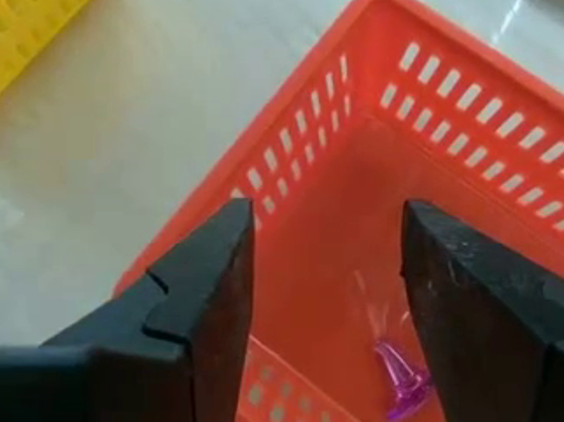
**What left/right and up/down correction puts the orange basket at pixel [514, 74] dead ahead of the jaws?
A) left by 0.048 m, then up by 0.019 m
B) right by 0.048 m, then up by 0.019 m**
B)

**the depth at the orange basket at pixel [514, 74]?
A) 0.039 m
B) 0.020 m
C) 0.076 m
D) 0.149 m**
D)

